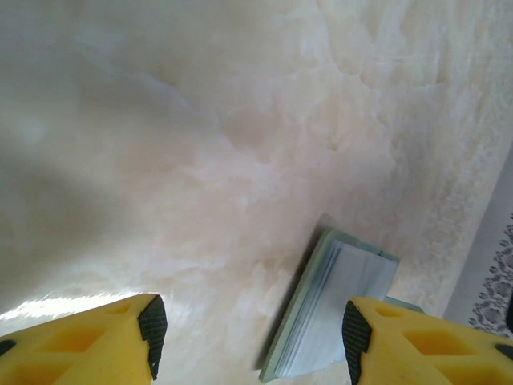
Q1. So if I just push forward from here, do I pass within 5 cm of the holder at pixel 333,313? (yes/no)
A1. no

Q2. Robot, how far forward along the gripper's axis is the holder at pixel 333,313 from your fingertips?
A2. Approx. 0.092 m.

